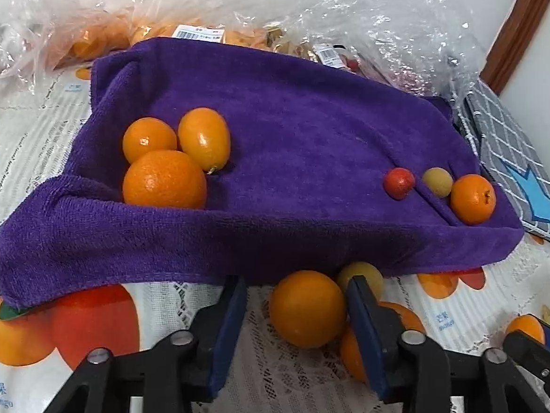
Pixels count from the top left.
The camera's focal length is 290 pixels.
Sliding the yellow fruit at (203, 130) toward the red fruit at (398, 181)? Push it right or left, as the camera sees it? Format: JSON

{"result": "right"}

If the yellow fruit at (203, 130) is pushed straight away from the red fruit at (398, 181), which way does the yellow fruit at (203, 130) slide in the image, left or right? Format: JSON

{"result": "left"}

